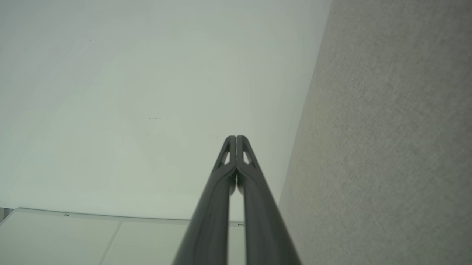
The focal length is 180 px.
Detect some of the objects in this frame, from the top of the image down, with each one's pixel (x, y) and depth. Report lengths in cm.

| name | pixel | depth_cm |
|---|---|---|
| white whiteboard | [119, 108] | 68.6 |
| gray fabric partition | [379, 172] | 17.3 |

